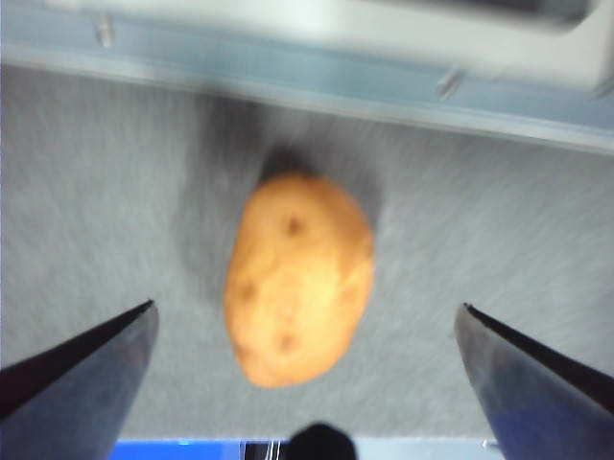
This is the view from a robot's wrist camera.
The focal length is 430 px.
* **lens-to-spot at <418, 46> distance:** 7.8 in
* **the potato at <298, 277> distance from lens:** 6.4 in
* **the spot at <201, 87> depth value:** 7.6 in
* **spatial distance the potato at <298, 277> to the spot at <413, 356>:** 4.4 in
